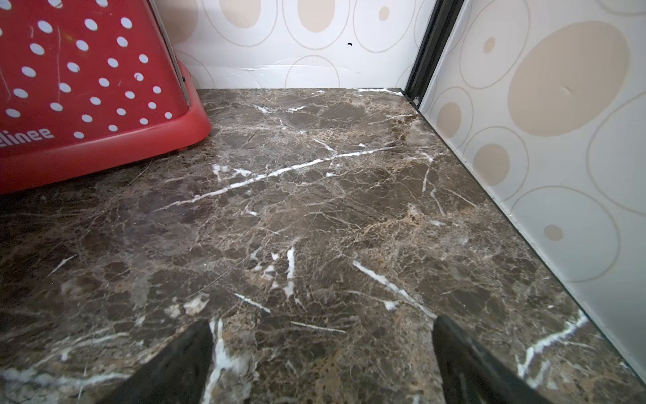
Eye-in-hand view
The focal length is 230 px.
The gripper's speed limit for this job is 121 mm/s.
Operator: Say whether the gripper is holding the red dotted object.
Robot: No, it isn't.
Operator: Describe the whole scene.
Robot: A dark brown marbled surface with white veins fills most of the view, with pale walls patterned with beige circles and ovals behind it and to the right. A red object with white dots stands at the upper left. Two dark gripper fingers show at the bottom edge.
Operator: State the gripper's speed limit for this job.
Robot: The gripper's speed limit is 121 mm/s.
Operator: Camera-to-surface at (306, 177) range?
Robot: 254 mm from the camera.
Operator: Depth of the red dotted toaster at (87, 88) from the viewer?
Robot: About 194 mm from the camera.
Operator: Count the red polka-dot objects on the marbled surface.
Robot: Just one.
